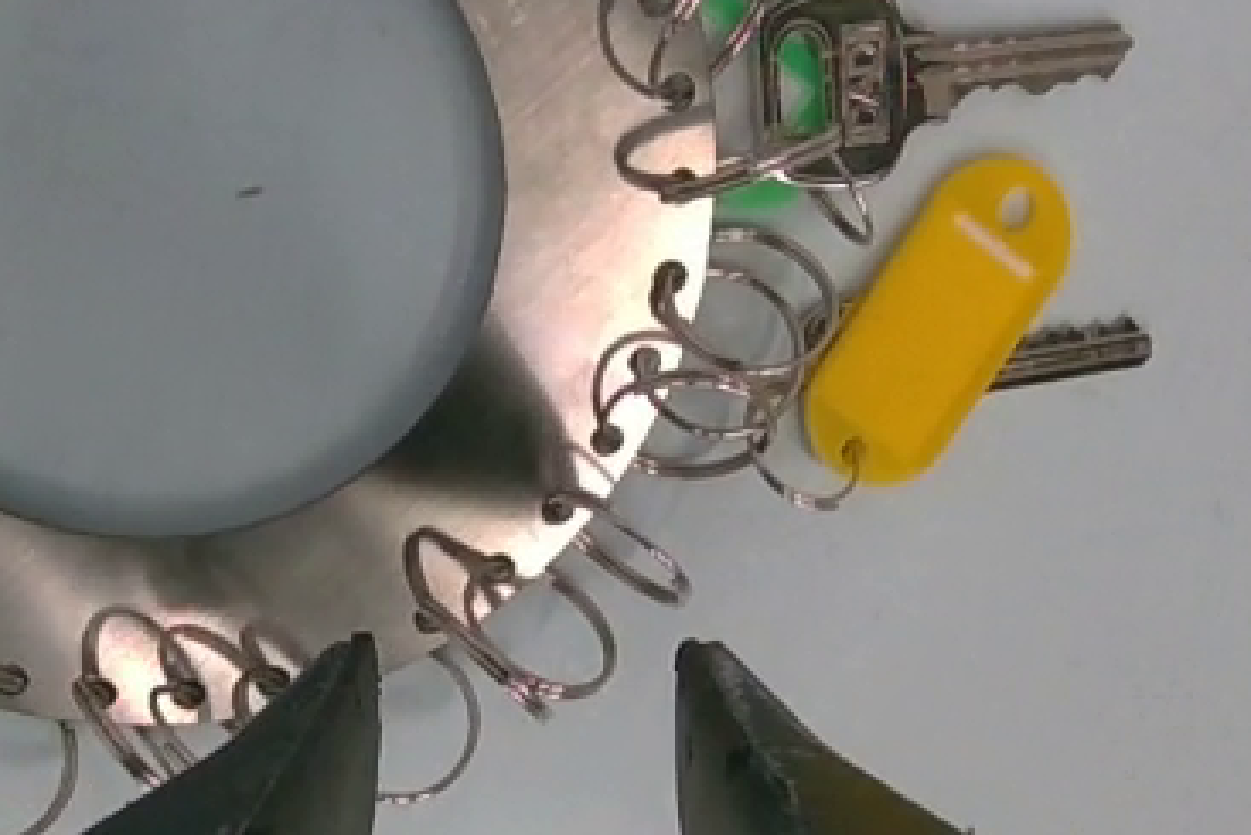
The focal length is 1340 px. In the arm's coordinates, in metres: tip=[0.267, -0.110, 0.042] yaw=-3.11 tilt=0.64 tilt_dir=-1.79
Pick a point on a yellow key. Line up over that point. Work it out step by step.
Yellow key: pixel (945, 322)
Where the gripper would land: (480, 589)
Offset right in the image ≈ 0.064 m
Offset up in the image ≈ 0.034 m
Image right, in the arm's axes = (cos(yaw), sin(yaw)) = (cos(-3.11), sin(-3.11)) = (-1.000, -0.032)
Image up, in the arm's axes = (-sin(yaw), cos(yaw)) = (0.032, -1.000)
Move = offset right · image right + offset up · image up = 0.064 · (-1.000, -0.032) + 0.034 · (0.032, -1.000) = (-0.063, -0.036) m
Goal = tip + move = (0.267, -0.110) + (-0.063, -0.036) = (0.204, -0.146) m
Distance to move = √((-0.063)² + (-0.036)²) = 0.073 m
Lined up to begin with (within 0.02 m)? 0.073 ≥ 0.02, so no
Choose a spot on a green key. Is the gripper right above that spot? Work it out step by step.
Green key: pixel (806, 76)
Where the gripper would land: (480, 589)
Offset right in the image ≈ 0.043 m
Offset up in the image ≈ 0.066 m
Image right, in the arm's axes = (cos(yaw), sin(yaw)) = (cos(-3.11), sin(-3.11)) = (-1.000, -0.032)
Image up, in the arm's axes = (-sin(yaw), cos(yaw)) = (0.032, -1.000)
Move = offset right · image right + offset up · image up = 0.043 · (-1.000, -0.032) + 0.066 · (0.032, -1.000) = (-0.041, -0.067) m
Goal = tip + move = (0.267, -0.110) + (-0.041, -0.067) = (0.226, -0.177) m
Distance to move = √((-0.041)² + (-0.067)²) = 0.079 m
Lined up (within 0.02 m)? 0.079 ≥ 0.02, so no
